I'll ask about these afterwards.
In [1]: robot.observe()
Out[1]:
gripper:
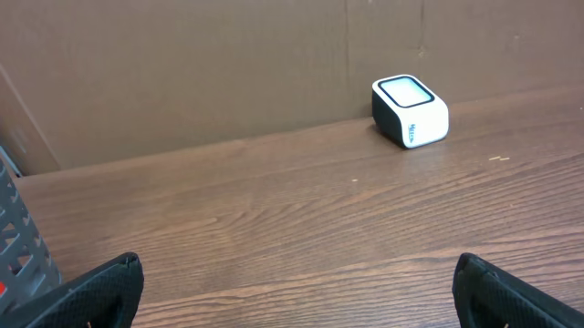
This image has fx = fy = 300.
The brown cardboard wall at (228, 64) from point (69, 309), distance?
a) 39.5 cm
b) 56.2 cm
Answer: b)
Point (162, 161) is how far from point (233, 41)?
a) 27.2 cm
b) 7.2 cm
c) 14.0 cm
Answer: a)
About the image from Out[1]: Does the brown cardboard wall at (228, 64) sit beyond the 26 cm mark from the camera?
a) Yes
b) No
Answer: a)
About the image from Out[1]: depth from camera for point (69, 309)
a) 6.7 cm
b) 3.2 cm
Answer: a)
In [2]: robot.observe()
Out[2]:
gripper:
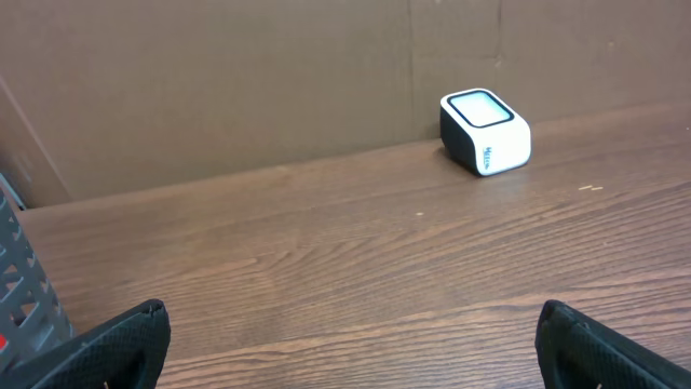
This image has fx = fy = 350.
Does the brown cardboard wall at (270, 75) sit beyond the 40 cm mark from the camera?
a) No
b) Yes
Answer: b)
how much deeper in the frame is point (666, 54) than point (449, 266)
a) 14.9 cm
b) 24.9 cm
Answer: b)
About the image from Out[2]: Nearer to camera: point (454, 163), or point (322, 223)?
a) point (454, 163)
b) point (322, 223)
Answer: b)
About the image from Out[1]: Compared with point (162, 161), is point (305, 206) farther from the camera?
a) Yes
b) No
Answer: b)
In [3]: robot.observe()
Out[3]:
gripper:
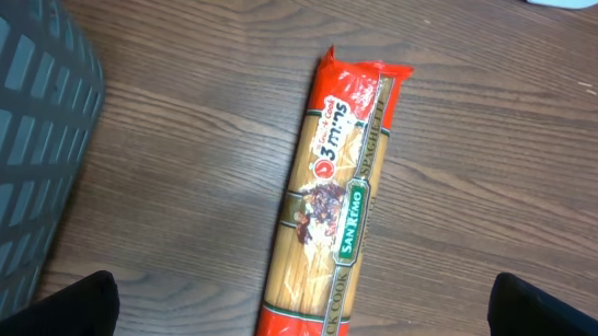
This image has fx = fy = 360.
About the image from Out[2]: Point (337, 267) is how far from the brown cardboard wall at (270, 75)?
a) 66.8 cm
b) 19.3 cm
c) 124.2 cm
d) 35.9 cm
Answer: d)
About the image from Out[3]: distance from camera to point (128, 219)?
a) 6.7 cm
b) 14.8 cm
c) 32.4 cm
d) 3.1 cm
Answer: c)
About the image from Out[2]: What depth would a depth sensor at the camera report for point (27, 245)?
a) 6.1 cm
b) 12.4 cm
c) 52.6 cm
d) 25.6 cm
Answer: d)
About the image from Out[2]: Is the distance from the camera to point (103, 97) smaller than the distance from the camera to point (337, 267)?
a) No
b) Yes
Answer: a)
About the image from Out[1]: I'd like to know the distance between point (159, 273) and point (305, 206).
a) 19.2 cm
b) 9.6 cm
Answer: a)
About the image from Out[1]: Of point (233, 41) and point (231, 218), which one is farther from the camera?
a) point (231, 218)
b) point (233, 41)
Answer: b)
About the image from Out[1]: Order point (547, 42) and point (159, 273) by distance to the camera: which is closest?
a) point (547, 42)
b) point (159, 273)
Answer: b)
